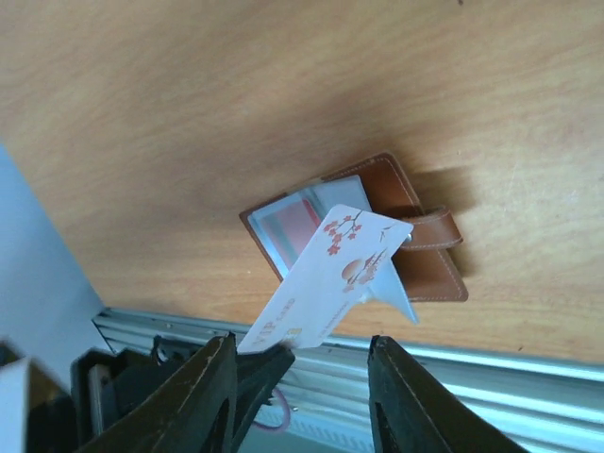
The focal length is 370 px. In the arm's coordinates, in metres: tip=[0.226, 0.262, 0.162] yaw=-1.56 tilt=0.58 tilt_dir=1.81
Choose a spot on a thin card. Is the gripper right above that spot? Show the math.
Thin card: at (355, 241)
Spot straight below the gripper: (452, 158)
Offset right in the image ≈ -0.017 m
Offset up in the image ≈ -0.012 m
Image right, in the arm's axes = (cos(yaw), sin(yaw)) = (cos(-1.56), sin(-1.56)) = (0.011, -1.000)
Image up, in the arm's axes = (-sin(yaw), cos(yaw)) = (1.000, 0.011)
Move = offset right × image right + offset up × image up = -0.017 × (0.011, -1.000) + (-0.012) × (1.000, 0.011) = (-0.012, 0.017) m
Goal = tip + move = (0.226, 0.262) + (-0.012, 0.017) = (0.214, 0.279) m
Length of the move = √((-0.012)² + 0.017²) = 0.021 m
Lined up (within 0.02 m)? 0.021 ≥ 0.02, so no
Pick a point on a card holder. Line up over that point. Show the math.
Card holder: at (428, 274)
Spot straight below the gripper: (452, 158)
Offset right in the image ≈ 0.005 m, ignoring height (the point only appears left of the landing spot because of the viewpoint)
Offset up in the image ≈ -0.069 m
Image right, in the arm's axes = (cos(yaw), sin(yaw)) = (cos(-1.56), sin(-1.56)) = (0.011, -1.000)
Image up, in the arm's axes = (-sin(yaw), cos(yaw)) = (1.000, 0.011)
Move = offset right × image right + offset up × image up = 0.005 × (0.011, -1.000) + (-0.069) × (1.000, 0.011) = (-0.069, -0.006) m
Goal = tip + move = (0.226, 0.262) + (-0.069, -0.006) = (0.157, 0.256) m
Length of the move = √((-0.069)² + (-0.006)²) = 0.069 m
Already lined up (within 0.02 m)? 0.069 ≥ 0.02, so no
